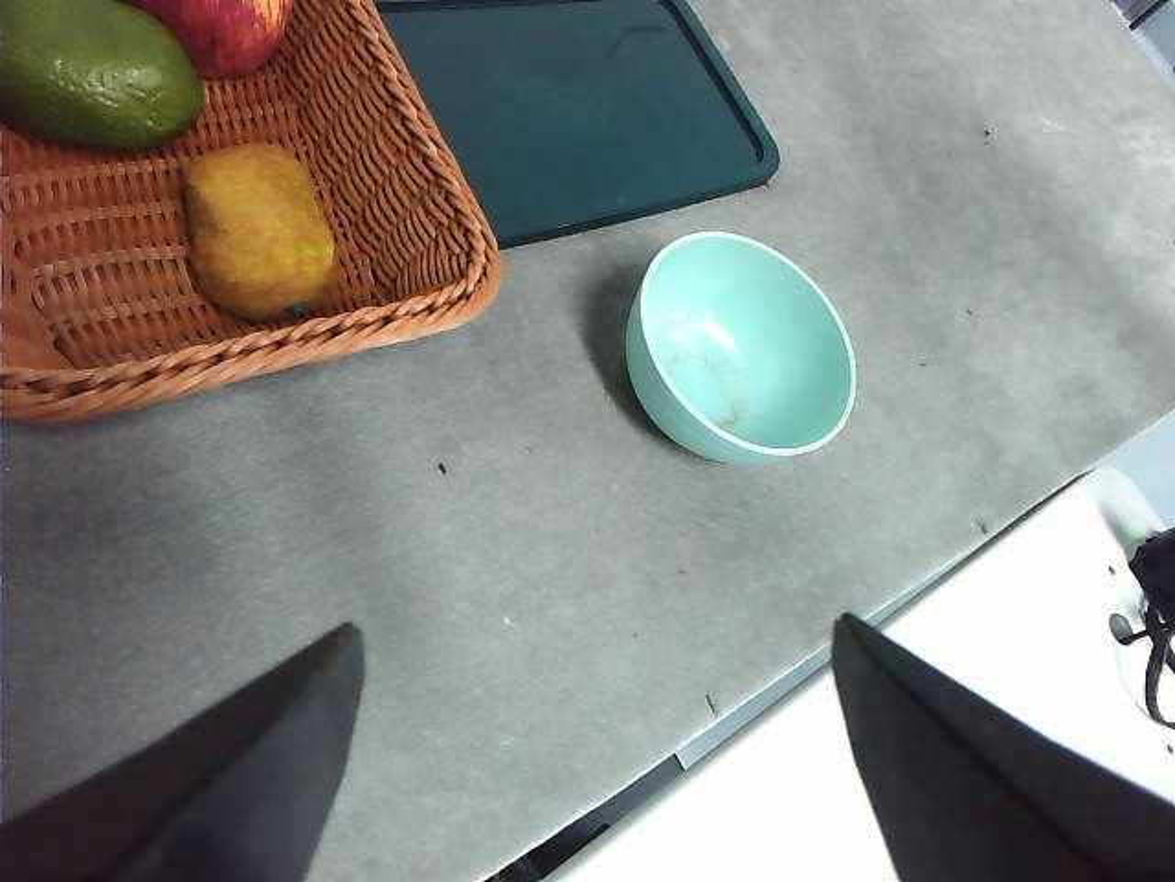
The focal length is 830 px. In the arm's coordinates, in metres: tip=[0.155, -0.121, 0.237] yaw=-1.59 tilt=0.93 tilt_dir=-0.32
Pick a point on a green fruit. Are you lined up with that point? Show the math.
Green fruit: pixel (92, 76)
Where the gripper would land, going straight down: (381, 805)
Error right in the picture ≈ -0.147 m
Error up in the picture ≈ 0.237 m
Picture right, in the arm's axes = (cos(yaw), sin(yaw)) = (cos(-1.59), sin(-1.59)) = (-0.019, -1.000)
Picture up, in the arm's axes = (-sin(yaw), cos(yaw)) = (1.000, -0.019)
Move = error right × picture right + error up × picture up = -0.147 × (-0.019, -1.000) + 0.237 × (1.000, -0.019) = (0.240, 0.142) m
Target = tip + move = (0.155, -0.121) + (0.240, 0.142) = (0.395, 0.021) m
Distance to move = √(0.240² + 0.142²) = 0.279 m
Lined up (within 0.02 m)? 0.279 ≥ 0.02, so no
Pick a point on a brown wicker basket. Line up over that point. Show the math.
Brown wicker basket: pixel (395, 175)
Where the gripper would land, going straight down: (381, 805)
Error right in the picture ≈ -0.034 m
Error up in the picture ≈ 0.245 m
Picture right, in the arm's axes = (cos(yaw), sin(yaw)) = (cos(-1.59), sin(-1.59)) = (-0.019, -1.000)
Picture up, in the arm's axes = (-sin(yaw), cos(yaw)) = (1.000, -0.019)
Move = error right × picture right + error up × picture up = -0.034 × (-0.019, -1.000) + 0.245 × (1.000, -0.019) = (0.246, 0.029) m
Target = tip + move = (0.155, -0.121) + (0.246, 0.029) = (0.401, -0.092) m
Distance to move = √(0.246² + 0.029²) = 0.248 m
Lined up already (within 0.02 m)? 0.248 ≥ 0.02, so no
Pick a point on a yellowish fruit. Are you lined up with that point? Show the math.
Yellowish fruit: pixel (259, 228)
Where the gripper would land, going straight down: (381, 805)
Error right in the picture ≈ -0.080 m
Error up in the picture ≈ 0.196 m
Picture right, in the arm's axes = (cos(yaw), sin(yaw)) = (cos(-1.59), sin(-1.59)) = (-0.019, -1.000)
Picture up, in the arm's axes = (-sin(yaw), cos(yaw)) = (1.000, -0.019)
Move = error right × picture right + error up × picture up = -0.080 × (-0.019, -1.000) + 0.196 × (1.000, -0.019) = (0.198, 0.076) m
Target = tip + move = (0.155, -0.121) + (0.198, 0.076) = (0.353, -0.045) m
Distance to move = √(0.198² + 0.076²) = 0.212 m
Lined up (within 0.02 m)? 0.212 ≥ 0.02, so no
